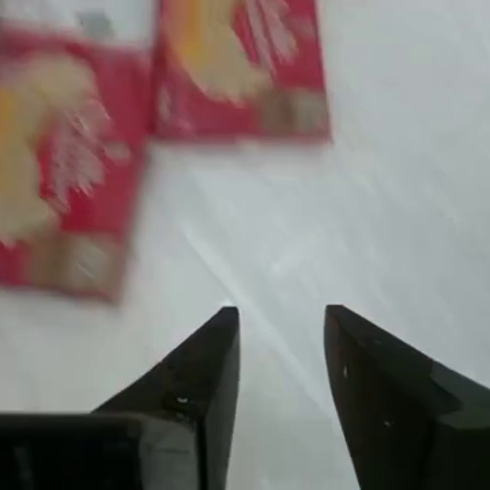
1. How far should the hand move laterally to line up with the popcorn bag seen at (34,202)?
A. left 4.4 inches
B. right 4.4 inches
A. left 4.4 inches
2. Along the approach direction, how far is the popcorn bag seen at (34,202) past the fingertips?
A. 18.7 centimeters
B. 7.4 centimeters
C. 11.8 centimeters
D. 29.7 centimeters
C. 11.8 centimeters
